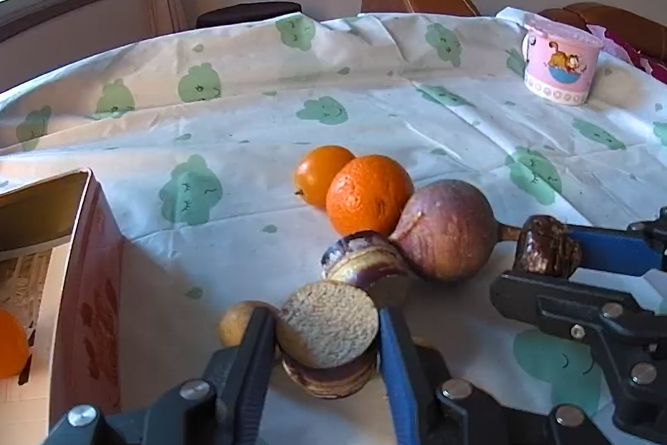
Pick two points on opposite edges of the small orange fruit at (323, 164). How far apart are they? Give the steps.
Actual span: about 3.6 cm
Endpoints: (303, 199), (335, 145)
Apparent span = sqrt((335 - 303)^2 + (199 - 145)^2) = 63 px
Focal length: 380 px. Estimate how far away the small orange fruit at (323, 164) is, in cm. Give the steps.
Distance = focal length * actual span / apparent span = 380 * 3.6 / 63 = 21.7 cm
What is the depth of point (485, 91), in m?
0.375
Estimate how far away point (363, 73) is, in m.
0.384
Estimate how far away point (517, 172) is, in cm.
24.7
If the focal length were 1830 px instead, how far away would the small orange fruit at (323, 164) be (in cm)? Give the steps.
Distance = focal length * actual span / apparent span = 1830 * 3.6 / 63 = 104.6 cm
